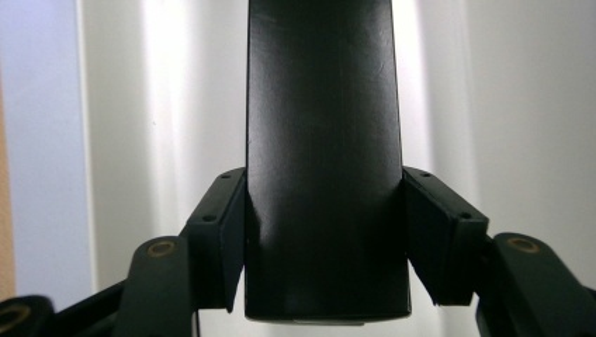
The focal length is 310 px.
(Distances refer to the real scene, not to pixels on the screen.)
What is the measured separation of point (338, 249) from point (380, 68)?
0.06 meters

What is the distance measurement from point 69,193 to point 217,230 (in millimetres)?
128

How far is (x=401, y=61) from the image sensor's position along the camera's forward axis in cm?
17.4

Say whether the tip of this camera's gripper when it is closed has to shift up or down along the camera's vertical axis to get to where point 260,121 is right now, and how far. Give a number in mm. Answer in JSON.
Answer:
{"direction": "up", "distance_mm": 23}

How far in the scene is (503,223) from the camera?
0.552 ft

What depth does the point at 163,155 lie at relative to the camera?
15.5cm

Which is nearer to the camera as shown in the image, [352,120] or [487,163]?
[352,120]

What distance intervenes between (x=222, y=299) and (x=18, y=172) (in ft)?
0.47

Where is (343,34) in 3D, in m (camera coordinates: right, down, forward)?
(0.015, -0.043, 0.097)

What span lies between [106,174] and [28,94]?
0.06m

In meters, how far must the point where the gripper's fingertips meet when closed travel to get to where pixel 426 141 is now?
0.09

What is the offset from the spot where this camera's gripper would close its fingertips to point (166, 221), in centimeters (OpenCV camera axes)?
(-7.5, 1.8, 4.3)

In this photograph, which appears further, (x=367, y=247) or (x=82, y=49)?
(x=82, y=49)

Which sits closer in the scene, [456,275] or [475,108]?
[456,275]

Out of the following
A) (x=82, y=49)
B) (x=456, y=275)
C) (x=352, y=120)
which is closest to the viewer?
(x=456, y=275)

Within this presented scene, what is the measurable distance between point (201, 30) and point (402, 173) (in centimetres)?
12.9

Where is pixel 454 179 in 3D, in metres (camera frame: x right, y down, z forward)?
(0.092, 0.006, 0.176)

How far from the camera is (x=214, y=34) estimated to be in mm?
159

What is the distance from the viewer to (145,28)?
154 millimetres

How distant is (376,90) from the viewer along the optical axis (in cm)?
9.5

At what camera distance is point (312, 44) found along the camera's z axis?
0.317 feet

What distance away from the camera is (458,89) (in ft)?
0.58

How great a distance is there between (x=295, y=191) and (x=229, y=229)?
24 mm

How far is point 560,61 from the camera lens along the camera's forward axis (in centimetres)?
16.9

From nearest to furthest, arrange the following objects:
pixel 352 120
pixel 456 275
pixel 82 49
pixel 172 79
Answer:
pixel 456 275 → pixel 352 120 → pixel 82 49 → pixel 172 79

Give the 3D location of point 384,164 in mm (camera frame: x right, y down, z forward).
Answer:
(26, -1, 92)

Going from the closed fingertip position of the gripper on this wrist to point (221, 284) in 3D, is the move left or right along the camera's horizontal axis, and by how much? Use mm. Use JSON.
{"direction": "left", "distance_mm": 27}
